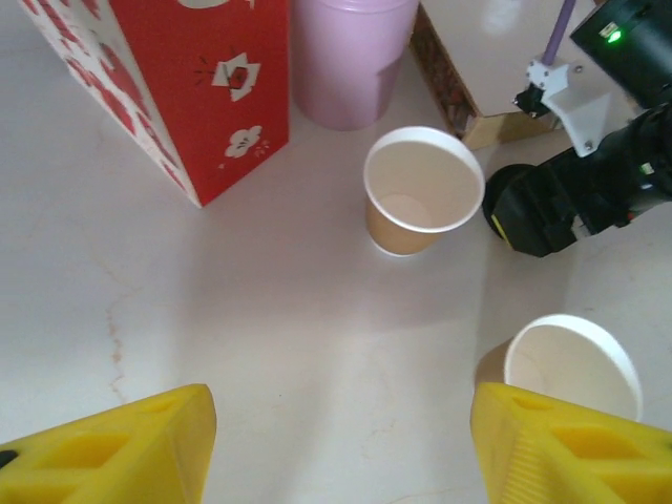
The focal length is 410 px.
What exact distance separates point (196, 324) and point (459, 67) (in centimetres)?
34.9

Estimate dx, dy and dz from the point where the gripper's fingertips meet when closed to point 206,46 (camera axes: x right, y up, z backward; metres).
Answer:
(-0.078, 0.155, -0.146)

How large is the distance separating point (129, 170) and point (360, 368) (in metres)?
0.278

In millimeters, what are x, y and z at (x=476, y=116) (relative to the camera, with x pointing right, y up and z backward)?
(126, 122, -372)

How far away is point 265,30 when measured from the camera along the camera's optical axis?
265 mm

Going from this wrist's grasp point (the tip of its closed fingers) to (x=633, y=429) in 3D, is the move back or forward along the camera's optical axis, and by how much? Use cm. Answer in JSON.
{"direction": "back", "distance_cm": 2.5}

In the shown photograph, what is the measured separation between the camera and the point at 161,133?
286mm

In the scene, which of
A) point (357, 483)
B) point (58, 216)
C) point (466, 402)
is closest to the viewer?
point (357, 483)

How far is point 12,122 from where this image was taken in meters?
0.393

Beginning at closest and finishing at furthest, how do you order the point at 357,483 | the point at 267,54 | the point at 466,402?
the point at 267,54 < the point at 357,483 < the point at 466,402

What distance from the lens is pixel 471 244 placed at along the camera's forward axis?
38.3 centimetres

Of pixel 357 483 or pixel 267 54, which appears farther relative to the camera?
pixel 357 483

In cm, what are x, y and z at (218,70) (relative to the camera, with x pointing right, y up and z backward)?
(-7.5, 11.5, -26.1)

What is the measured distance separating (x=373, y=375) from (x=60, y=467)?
0.956ft

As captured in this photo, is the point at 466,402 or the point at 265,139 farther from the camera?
the point at 265,139

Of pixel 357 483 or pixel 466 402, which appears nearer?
pixel 357 483

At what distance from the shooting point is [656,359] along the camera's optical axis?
356 mm

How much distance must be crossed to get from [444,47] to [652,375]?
0.347 m

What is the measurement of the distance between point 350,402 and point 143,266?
0.209m

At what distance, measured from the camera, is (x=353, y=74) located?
0.348 meters

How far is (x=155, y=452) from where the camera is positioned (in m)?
0.067

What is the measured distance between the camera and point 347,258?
36.9 centimetres

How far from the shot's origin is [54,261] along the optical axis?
35.0 centimetres

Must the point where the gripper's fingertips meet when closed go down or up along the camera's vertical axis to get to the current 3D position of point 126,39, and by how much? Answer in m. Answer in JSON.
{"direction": "up", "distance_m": 0.140}

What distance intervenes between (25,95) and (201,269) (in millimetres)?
260

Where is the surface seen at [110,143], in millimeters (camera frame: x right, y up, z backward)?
(-217, 104, -393)

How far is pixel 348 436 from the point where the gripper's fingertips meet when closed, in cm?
25.0
